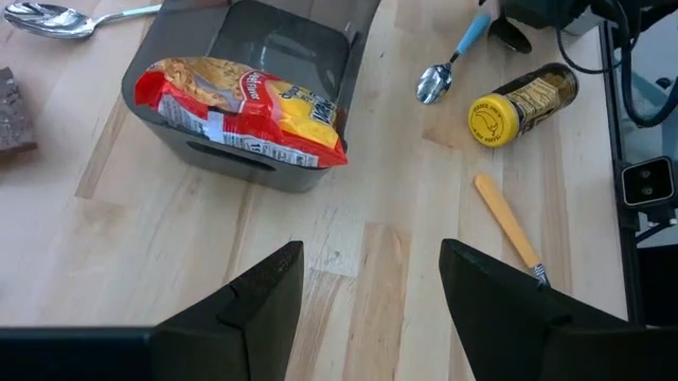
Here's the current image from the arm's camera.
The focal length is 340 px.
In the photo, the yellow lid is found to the right of the gripper.
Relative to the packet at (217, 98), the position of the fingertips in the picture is lower.
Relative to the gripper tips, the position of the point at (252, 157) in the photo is higher.
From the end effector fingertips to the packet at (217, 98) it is 12.3 centimeters.
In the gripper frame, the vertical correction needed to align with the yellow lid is 1.6 centimeters up.
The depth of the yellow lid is 31.3 centimeters.
